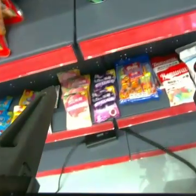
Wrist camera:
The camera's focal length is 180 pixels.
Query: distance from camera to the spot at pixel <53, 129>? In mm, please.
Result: 796 mm.
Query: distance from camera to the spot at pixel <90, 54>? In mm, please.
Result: 406 mm.
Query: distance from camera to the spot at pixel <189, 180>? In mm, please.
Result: 947 mm.
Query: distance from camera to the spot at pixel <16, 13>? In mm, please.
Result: 541 mm.
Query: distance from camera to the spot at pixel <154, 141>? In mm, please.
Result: 1009 mm.
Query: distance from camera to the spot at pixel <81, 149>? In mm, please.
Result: 1106 mm.
